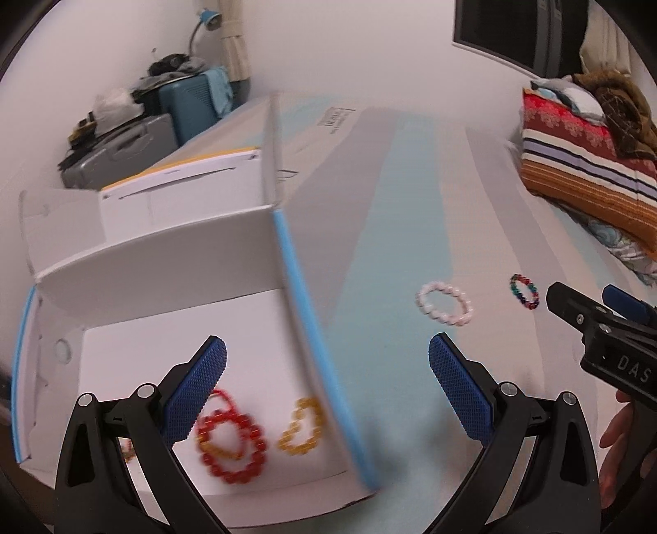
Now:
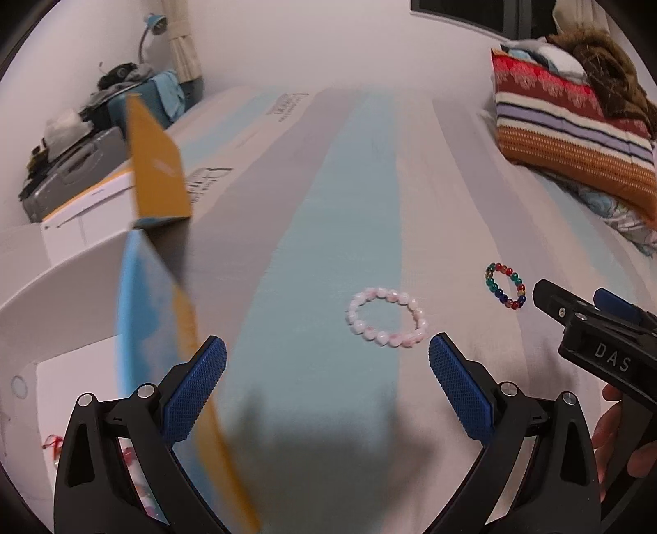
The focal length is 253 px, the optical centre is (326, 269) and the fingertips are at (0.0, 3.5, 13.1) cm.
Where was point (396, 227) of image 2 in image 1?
[445, 239]
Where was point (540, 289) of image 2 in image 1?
[554, 292]
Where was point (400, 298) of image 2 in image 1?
[453, 290]
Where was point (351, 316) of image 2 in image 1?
[421, 300]
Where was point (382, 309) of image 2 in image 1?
[441, 298]
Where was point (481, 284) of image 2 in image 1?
[507, 289]
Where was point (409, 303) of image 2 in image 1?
[460, 295]
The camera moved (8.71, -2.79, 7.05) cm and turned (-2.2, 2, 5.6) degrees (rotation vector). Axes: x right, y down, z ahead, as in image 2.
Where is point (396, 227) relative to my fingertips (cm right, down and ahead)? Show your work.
Match in image 1: (445, 239)
Lens distortion: too large to triangulate
Depth by eye ≈ 33.1 cm
Right of the camera ≈ 9.5 cm
Down from the camera ≈ -5.7 cm
Offset = (right, down, depth) - fingertips = (9.5, -5.7, 33.1) - (0.0, 3.5, 13.1) = (9.5, -9.2, 20.0) cm
Between the fingers? no
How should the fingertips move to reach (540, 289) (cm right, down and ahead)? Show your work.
Match in image 1: (554, 292)
Lens distortion: too large to triangulate
Depth by eye ≈ 12.0 cm
Right of the camera ≈ 13.8 cm
Down from the camera ≈ 1.3 cm
Offset = (right, down, depth) - fingertips = (13.8, 1.3, 12.0) - (0.0, 3.5, 13.1) = (13.8, -2.2, -1.1) cm
Between the fingers? no
